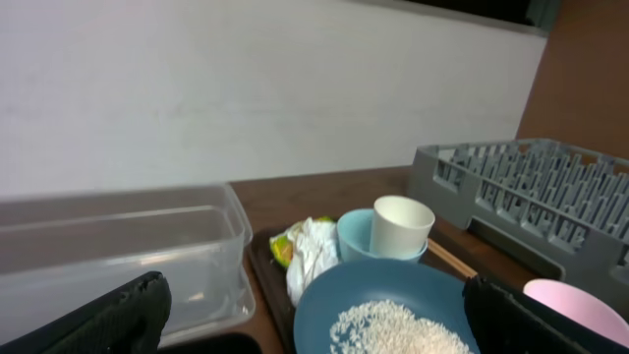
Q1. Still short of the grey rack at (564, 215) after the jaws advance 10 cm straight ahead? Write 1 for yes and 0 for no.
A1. 1

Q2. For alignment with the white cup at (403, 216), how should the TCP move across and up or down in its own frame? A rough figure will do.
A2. right: 11 cm, down: 16 cm

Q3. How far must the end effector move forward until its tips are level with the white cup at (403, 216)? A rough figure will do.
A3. 29 cm

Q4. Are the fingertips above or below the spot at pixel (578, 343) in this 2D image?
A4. above

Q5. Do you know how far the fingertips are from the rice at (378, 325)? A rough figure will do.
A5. 27 cm

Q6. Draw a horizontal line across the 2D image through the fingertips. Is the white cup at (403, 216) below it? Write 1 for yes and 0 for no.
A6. 0

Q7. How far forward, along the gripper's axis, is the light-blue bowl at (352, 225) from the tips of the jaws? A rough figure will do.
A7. 32 cm

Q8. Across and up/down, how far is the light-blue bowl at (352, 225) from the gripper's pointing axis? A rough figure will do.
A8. right: 5 cm, down: 19 cm

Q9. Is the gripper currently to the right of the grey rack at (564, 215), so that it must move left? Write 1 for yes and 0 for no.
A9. 0

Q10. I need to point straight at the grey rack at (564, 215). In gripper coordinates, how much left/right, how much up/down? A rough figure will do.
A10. right: 32 cm, down: 15 cm

